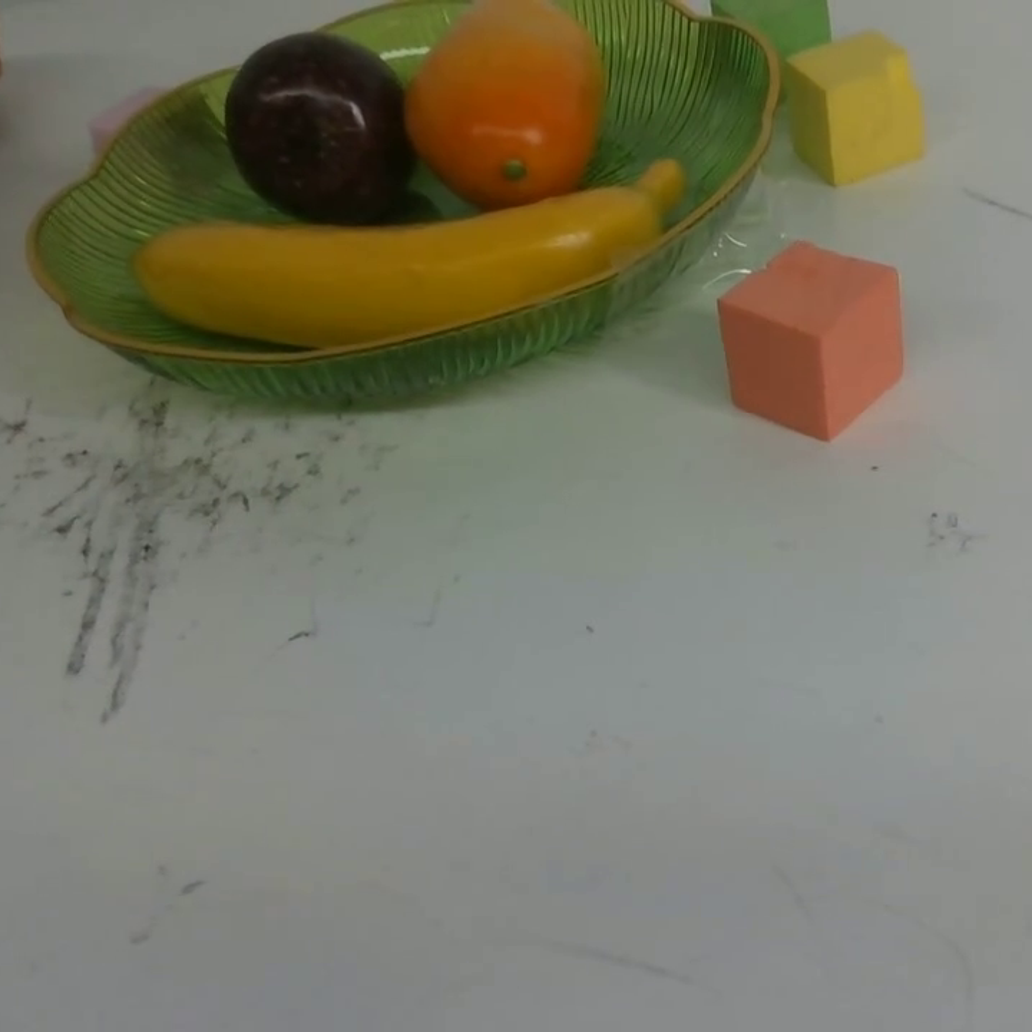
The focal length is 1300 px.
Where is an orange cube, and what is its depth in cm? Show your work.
Pixel: (811, 338)
Edge pixels: (719, 313), (902, 366)
Span in the image = sqrt((902 - 719)^2 + (366 - 313)^2) = 191 px
Physical span: about 5.3 cm
Depth = focal length * physical span / span in the image = 1300 * 5.3 / 191 = 36.1 cm
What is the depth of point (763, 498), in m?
0.337
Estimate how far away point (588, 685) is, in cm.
29.9
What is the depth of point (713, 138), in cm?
46.0
